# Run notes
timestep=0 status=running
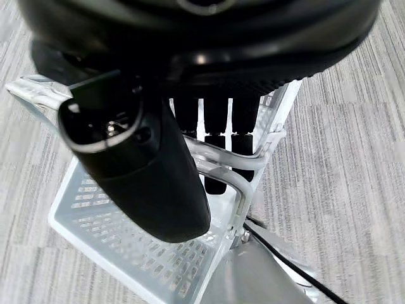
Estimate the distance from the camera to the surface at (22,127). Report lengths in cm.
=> 87.1
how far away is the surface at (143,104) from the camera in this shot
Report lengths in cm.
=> 5.5
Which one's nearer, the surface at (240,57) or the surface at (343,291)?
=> surface at (240,57)
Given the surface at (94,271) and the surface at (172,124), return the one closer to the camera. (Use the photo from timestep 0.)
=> surface at (172,124)
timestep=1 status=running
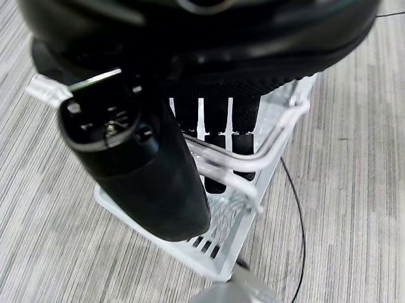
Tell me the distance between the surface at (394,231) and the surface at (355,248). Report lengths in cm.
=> 15.8
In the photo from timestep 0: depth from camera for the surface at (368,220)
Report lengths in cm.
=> 54.4
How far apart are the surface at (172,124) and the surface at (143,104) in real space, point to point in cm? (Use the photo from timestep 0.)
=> 1.1
